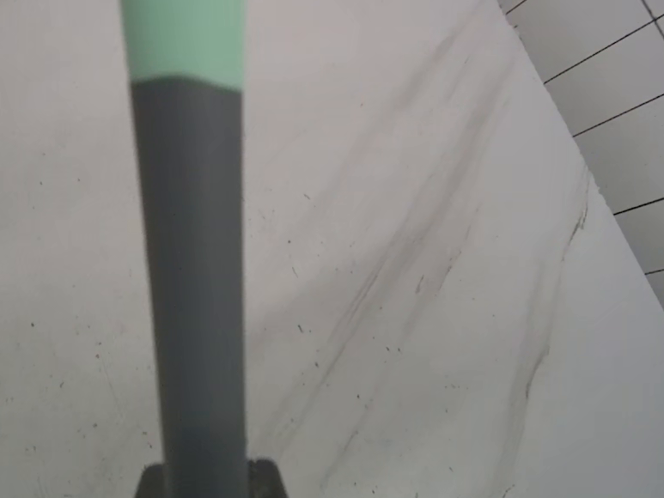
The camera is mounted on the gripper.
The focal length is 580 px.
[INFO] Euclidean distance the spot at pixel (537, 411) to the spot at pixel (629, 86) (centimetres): 30.2
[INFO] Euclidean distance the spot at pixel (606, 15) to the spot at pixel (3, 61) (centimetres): 52.7
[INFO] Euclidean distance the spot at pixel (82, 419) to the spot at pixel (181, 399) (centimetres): 22.8
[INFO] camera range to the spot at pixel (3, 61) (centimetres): 26.8
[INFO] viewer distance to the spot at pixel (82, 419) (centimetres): 26.2
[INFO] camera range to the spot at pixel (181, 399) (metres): 0.064
